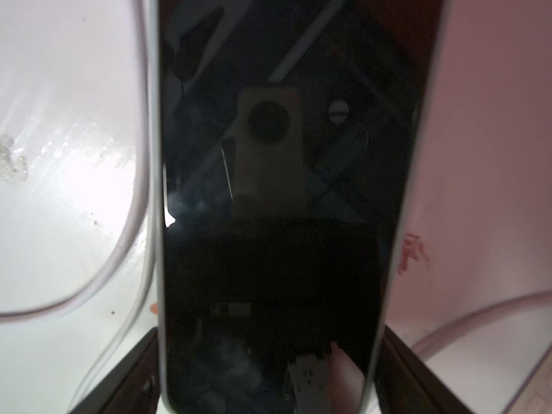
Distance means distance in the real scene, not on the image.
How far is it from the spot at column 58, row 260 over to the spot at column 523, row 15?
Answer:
16.6 cm
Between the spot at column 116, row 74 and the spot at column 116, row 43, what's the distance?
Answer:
0.8 cm
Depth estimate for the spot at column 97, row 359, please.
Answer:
10.1 cm
